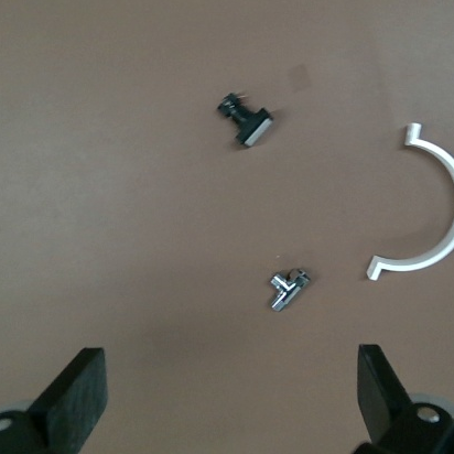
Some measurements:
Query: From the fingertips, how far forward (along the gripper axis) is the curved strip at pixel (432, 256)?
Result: About 347 mm.
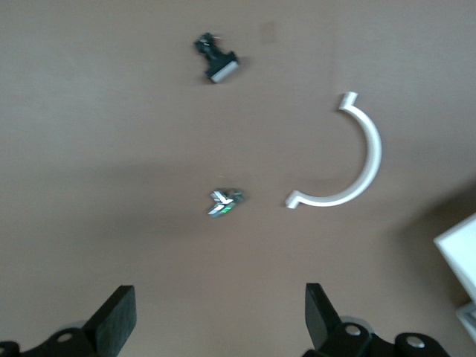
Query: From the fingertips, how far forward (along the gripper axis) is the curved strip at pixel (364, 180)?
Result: About 280 mm.
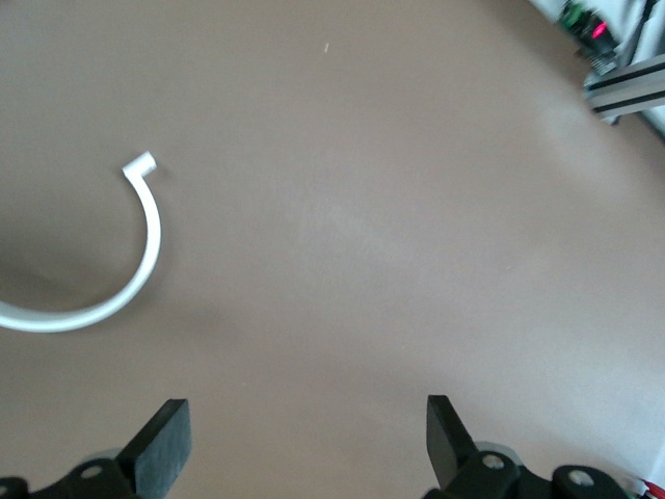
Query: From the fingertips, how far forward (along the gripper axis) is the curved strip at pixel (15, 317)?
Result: About 154 mm.
